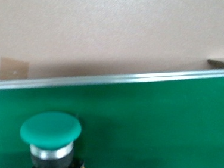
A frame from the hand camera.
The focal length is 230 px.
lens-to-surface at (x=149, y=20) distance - 8.6 inches
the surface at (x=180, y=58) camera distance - 9.0 inches
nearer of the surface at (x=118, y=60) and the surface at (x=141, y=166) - The surface at (x=141, y=166)
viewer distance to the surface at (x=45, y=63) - 8.7 inches
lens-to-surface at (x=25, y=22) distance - 8.4 inches
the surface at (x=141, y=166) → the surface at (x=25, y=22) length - 6.4 inches
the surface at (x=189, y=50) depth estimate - 8.9 inches
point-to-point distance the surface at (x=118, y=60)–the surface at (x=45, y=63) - 2.8 inches
